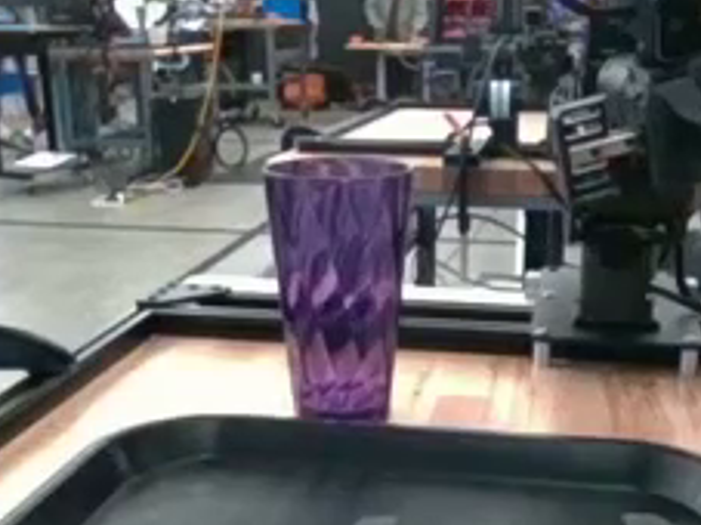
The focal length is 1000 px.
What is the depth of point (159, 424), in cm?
57.3
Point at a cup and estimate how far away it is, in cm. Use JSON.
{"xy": [338, 199], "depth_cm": 55.9}
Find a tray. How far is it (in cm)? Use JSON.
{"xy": [193, 511], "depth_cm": 51.6}
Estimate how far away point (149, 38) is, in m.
5.437
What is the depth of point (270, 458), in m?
0.576
